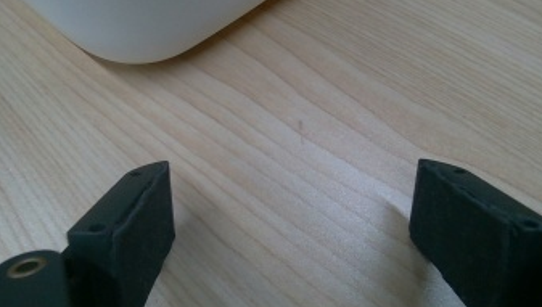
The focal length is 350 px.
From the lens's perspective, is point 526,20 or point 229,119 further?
point 526,20

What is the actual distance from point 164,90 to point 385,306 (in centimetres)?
11.1

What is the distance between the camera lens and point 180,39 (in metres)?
0.134

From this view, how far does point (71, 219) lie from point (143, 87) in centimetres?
5.8

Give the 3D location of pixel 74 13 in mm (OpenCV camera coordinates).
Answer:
(-67, -48, 118)

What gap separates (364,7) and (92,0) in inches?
4.72

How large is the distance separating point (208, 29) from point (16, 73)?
0.084 meters

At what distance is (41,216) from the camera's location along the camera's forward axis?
11.3 cm

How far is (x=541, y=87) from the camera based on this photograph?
147mm

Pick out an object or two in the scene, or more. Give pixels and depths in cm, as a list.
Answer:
- tub (145,13): 11.9 cm

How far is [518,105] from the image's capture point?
0.142 metres

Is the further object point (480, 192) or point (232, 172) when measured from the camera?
point (232, 172)

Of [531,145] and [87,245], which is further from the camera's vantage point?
[531,145]

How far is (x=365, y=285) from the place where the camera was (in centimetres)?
10.6

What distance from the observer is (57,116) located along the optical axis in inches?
5.26

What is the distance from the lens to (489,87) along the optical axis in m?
0.146

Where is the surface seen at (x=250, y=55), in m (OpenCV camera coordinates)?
(-0.009, -0.043, 0.152)

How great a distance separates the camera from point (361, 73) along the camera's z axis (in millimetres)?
148
